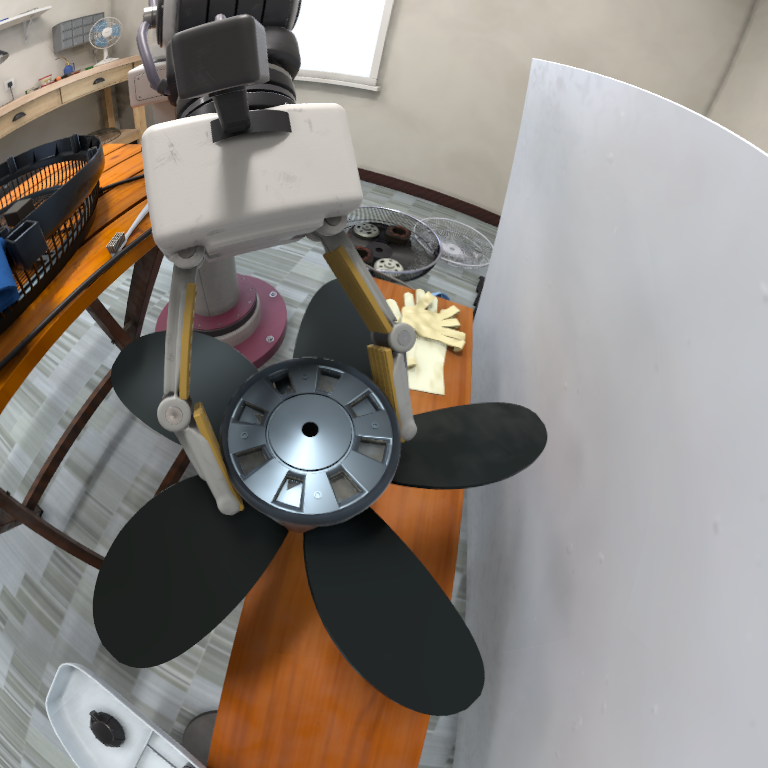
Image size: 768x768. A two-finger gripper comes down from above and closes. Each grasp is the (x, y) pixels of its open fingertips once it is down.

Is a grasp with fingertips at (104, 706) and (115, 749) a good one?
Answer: Yes

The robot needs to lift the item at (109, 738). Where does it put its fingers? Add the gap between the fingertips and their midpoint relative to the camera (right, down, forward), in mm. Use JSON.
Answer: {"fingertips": [[90, 703], [127, 751]], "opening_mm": 80, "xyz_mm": [-355, 443, 188]}

